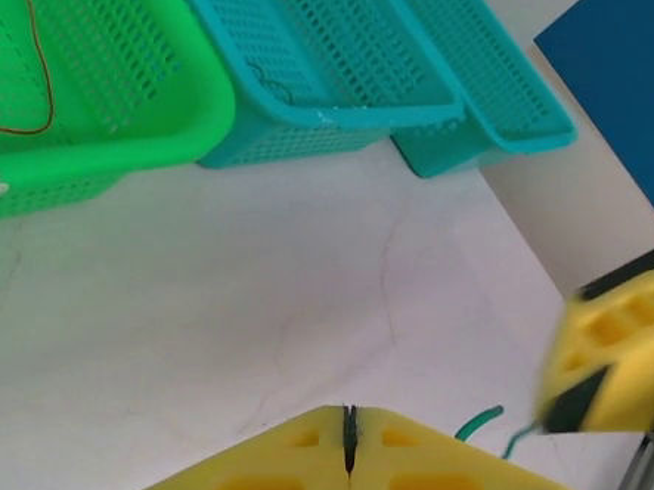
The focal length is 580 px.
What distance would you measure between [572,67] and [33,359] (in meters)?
0.665

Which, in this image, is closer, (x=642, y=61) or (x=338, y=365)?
(x=338, y=365)

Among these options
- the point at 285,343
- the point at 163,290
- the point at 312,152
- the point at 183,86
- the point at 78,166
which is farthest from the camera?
the point at 312,152

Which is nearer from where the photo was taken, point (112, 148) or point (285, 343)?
point (112, 148)

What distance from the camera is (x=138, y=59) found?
337mm

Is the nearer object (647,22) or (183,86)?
(183,86)

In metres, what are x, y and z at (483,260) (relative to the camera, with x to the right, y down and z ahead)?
(0.163, 0.016, 0.603)

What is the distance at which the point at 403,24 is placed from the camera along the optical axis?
522 millimetres

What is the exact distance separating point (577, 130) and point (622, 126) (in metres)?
0.051

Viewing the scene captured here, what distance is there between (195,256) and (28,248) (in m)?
0.098

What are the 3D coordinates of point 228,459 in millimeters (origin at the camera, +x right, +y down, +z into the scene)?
(-13, 27, 76)

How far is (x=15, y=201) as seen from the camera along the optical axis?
0.270 m

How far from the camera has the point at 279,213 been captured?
44.2 cm

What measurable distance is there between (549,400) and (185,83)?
0.832 ft

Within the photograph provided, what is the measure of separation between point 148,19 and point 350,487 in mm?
323

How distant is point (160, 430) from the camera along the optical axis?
0.301 m

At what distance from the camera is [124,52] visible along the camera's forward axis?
1.119 feet

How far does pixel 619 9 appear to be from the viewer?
25.67 inches

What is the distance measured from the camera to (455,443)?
78 mm

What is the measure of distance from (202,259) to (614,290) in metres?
0.262

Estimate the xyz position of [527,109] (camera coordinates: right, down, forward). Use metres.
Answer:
(0.253, -0.171, 0.718)

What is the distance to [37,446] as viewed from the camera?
263 mm

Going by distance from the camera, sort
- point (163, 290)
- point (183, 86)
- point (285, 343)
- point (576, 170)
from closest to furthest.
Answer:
1. point (183, 86)
2. point (163, 290)
3. point (285, 343)
4. point (576, 170)
